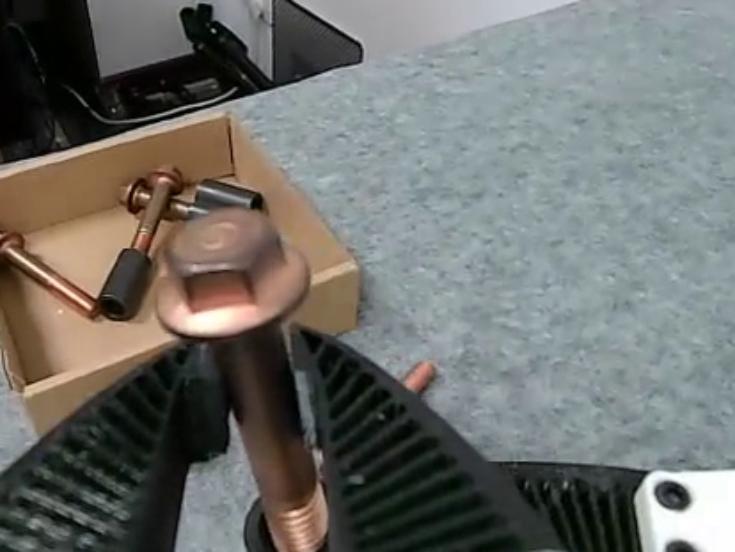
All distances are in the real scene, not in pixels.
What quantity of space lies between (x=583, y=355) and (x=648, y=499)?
0.808ft

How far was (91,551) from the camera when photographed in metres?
0.09

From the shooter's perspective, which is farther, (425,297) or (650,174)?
(650,174)

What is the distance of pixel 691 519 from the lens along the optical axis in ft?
0.47

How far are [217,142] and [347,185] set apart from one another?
0.277 ft

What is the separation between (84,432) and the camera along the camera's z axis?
3.99 inches

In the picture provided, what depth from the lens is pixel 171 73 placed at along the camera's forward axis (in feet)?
6.25

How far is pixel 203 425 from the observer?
11.9 centimetres

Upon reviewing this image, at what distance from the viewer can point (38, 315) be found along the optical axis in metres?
0.42

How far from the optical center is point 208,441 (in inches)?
4.69

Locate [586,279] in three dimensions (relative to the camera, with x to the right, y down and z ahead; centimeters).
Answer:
(11.0, 0.1, 42.6)

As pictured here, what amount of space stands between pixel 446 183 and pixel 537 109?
102 mm

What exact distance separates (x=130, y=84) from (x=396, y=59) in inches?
56.16

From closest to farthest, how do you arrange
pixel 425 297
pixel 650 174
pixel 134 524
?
pixel 134 524 < pixel 425 297 < pixel 650 174

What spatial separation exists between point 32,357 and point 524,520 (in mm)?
357

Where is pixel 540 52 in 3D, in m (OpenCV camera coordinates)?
(0.128, -0.166, 0.603)

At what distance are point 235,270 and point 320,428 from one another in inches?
0.93

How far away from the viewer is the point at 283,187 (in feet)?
1.43

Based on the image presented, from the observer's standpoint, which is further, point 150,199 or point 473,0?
point 473,0

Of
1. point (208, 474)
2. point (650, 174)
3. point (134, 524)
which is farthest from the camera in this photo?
point (650, 174)

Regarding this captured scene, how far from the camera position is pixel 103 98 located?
179.1 centimetres

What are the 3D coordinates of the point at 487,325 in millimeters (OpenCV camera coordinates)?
(58, 24, 406)

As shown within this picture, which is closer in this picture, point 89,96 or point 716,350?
point 716,350
